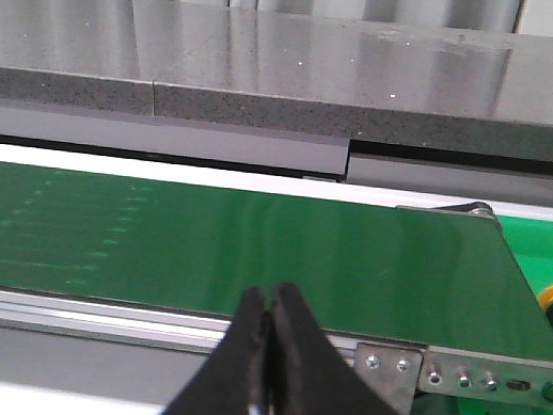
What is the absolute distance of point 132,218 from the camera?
1.205ft

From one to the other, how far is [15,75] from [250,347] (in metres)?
0.59

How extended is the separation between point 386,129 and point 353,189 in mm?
77

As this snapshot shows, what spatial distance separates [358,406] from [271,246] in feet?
0.91

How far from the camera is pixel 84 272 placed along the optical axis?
0.31 meters

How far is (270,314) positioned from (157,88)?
509 millimetres

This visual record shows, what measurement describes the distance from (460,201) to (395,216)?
0.22 meters

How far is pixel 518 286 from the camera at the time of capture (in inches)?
13.08

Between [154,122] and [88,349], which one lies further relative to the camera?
[154,122]

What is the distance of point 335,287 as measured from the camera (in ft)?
1.04

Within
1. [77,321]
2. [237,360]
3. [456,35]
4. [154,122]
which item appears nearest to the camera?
[237,360]

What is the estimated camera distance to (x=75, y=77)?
1.876 feet

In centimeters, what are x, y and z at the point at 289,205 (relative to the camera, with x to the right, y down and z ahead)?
(1.0, -0.2, 40.0)

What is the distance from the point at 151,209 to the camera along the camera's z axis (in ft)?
1.25

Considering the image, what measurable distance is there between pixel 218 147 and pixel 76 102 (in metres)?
0.17

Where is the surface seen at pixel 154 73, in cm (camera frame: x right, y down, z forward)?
(-14.1, -15.5, 59.8)

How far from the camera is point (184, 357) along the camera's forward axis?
0.35 meters

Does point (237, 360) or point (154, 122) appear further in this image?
point (154, 122)

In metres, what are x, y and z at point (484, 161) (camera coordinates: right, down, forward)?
(0.230, -0.051, 0.588)

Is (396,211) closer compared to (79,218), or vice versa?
(79,218)

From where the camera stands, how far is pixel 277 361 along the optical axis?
3.63 inches

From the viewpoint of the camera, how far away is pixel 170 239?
347 millimetres

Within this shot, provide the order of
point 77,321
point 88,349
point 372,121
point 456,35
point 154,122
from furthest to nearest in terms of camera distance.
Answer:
1. point 456,35
2. point 154,122
3. point 372,121
4. point 88,349
5. point 77,321
